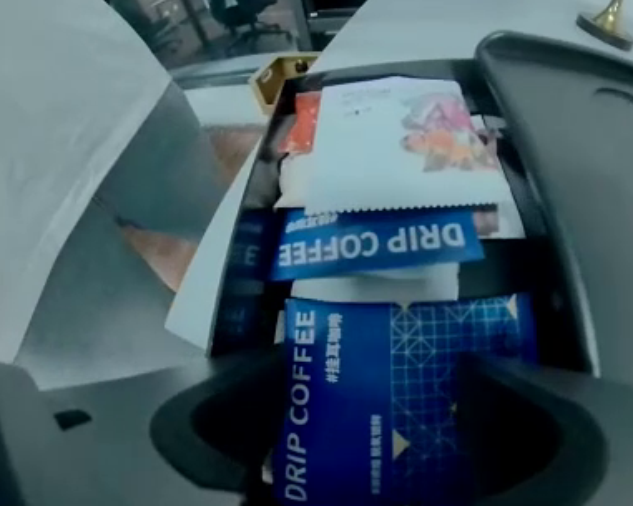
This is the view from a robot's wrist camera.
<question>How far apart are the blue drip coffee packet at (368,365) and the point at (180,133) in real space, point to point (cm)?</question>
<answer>It comes to 32.6 centimeters.</answer>
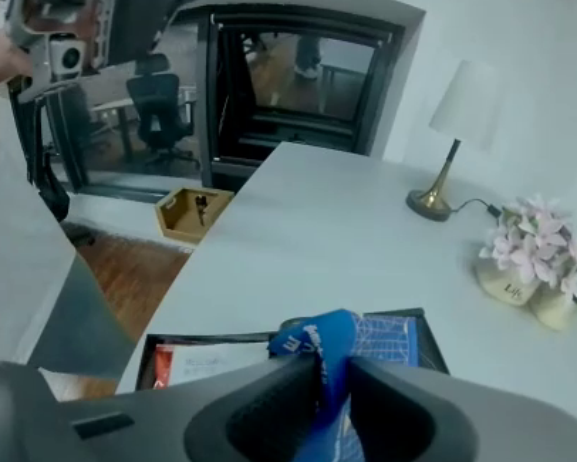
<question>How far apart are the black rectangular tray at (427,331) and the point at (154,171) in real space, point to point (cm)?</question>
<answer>It comes to 239.6 centimeters.</answer>
